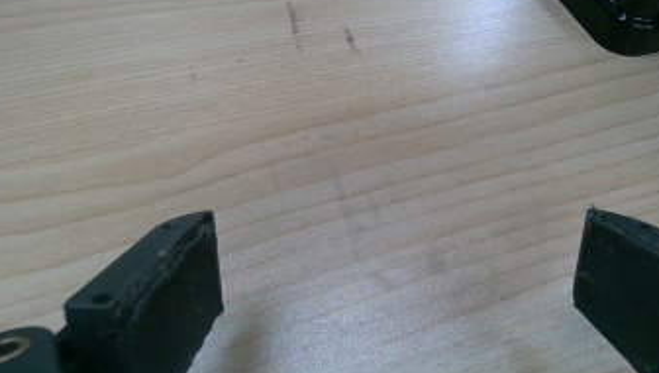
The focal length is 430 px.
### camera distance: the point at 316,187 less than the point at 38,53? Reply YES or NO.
YES.

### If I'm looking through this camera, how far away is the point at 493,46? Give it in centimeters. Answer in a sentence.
The photo places the point at 493,46 at a depth of 17.0 cm.

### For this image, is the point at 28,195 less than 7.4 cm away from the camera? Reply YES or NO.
NO.

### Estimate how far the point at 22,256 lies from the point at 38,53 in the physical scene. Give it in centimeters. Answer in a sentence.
A string stretched from the point at 38,53 to the point at 22,256 would measure 9.2 cm.

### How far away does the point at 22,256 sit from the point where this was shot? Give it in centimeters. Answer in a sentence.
The depth at the point at 22,256 is 12.8 cm.

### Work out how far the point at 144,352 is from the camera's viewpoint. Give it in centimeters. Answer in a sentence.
Measured from the camera, the point at 144,352 is 6.5 cm away.

